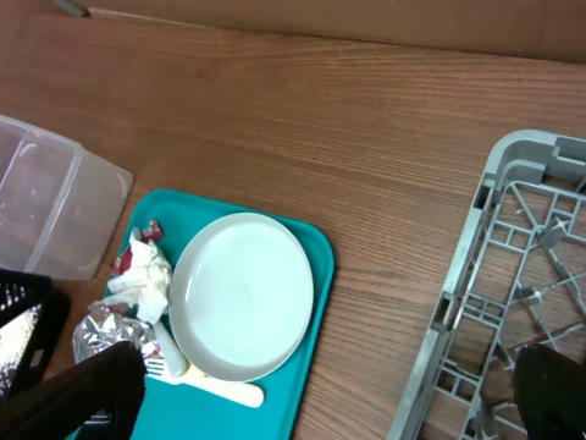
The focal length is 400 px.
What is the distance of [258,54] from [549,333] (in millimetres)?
475

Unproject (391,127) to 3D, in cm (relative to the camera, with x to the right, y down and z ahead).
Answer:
(11.1, -10.3, 43.5)

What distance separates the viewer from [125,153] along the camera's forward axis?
0.612m

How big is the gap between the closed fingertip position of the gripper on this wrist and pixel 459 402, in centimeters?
31.5

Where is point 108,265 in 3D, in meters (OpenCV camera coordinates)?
(-0.256, 0.064, 0.577)

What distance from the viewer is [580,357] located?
0.312 metres

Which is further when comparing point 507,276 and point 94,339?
point 94,339

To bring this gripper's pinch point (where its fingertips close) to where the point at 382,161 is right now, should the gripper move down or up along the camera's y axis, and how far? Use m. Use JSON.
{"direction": "up", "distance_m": 0.099}

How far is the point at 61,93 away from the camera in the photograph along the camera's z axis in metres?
0.715

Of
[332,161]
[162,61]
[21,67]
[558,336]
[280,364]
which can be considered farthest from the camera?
[21,67]

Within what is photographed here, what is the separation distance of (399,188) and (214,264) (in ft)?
0.779

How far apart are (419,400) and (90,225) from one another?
1.515 feet

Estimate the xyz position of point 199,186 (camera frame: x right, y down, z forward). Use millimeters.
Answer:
(-121, -44, 536)

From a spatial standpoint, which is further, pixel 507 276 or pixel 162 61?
pixel 162 61

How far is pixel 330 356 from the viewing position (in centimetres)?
41.0

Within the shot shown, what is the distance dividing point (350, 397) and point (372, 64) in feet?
1.219

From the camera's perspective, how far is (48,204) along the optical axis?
659 millimetres

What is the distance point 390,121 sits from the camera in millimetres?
438

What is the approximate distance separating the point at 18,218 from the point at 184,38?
398 mm

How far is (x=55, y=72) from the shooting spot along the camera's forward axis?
2.423 ft

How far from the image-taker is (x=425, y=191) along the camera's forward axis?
0.403 meters

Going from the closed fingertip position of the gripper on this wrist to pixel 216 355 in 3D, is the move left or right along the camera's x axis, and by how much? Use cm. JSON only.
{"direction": "left", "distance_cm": 9.4}

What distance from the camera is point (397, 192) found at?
0.416 m

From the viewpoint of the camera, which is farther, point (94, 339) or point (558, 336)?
point (94, 339)

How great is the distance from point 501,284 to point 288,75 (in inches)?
13.99

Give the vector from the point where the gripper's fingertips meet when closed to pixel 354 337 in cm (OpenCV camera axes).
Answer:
(5.5, 8.6, 30.8)

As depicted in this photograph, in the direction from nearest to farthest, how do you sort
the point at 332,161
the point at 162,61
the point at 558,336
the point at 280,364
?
the point at 558,336 < the point at 280,364 < the point at 332,161 < the point at 162,61
